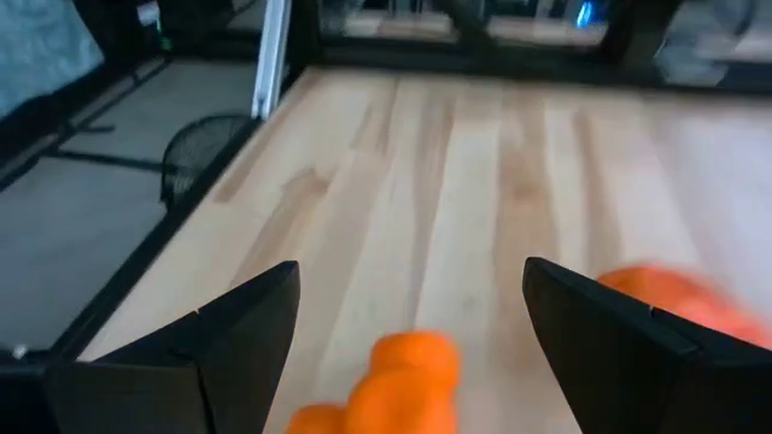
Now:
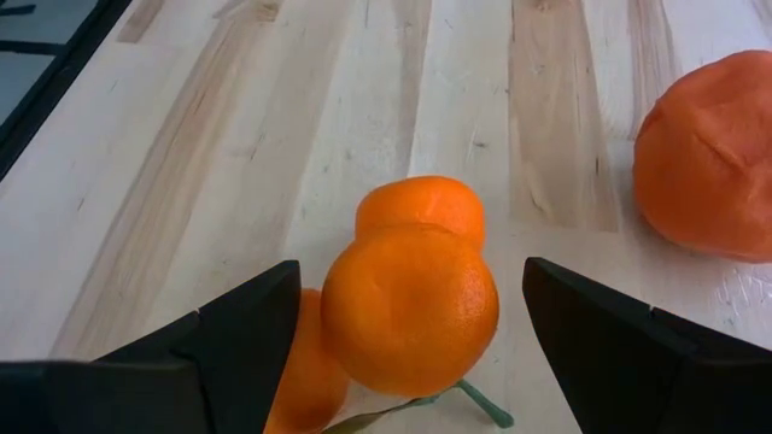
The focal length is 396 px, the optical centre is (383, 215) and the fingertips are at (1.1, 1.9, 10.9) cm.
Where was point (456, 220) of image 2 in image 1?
[437, 365]
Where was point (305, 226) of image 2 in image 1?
[337, 353]
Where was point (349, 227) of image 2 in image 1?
[365, 360]
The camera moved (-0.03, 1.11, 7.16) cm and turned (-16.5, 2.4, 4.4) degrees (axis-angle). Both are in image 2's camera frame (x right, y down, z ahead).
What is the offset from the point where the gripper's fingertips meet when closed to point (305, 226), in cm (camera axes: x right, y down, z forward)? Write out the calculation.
Same point in image 1: (337, 353)
Lens distortion: small
Without the rotation = (337, 353) rotated by (16.5, -2.4, -4.4) degrees = (329, 238)
Disparity in x = 329 - 305 = 24 px
Pixels from centre = 329 - 383 = -54 px
Depth = (focal length × move right - pixels from centre × move ahead) / disparity = (396 × (-0.03) - (-54) × 7.16) / 24 = (-11.88 - (-386.64)) / 24 = 374.76 / 24 = 15.6 cm
Right of the camera = (x - centre x) × depth / focal length = (305 - 383) × 15.6 / 396 = -3.1 cm
Down from the camera = (y - centre y) × depth / focal length = (226 - 215) × 15.6 / 396 = 0.4 cm
From the fingertips = (right, down, depth) - fingertips = (-3.1, 0.4, 15.6) - (1.1, 1.9, 10.9) = (-4.2, -1.5, 4.7) cm
Between the fingers? no
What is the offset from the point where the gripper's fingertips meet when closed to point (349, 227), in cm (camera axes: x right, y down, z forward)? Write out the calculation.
Same point in image 1: (365, 360)
Lens distortion: small
Without the rotation = (365, 360) rotated by (16.5, -2.4, -4.4) degrees = (356, 242)
Disparity in y = 242 - 227 = 15 px
Pixels from centre = 242 - 215 = 27 px
Depth = (focal length × move down - pixels from centre × move ahead) / disparity = (396 × 1.11 - 27 × 7.16) / 15 = (439.56 - 193.32) / 15 = 246.24 / 15 = 16.4 cm
Right of the camera = (x - centre x) × depth / focal length = (349 - 383) × 16.4 / 396 = -1.4 cm
Down from the camera = (y - centre y) × depth / focal length = (227 - 215) × 16.4 / 396 = 0.5 cm
From the fingertips = (right, down, depth) - fingertips = (-1.4, 0.5, 16.4) - (1.1, 1.9, 10.9) = (-2.5, -1.4, 5.5) cm
Between the fingers? no
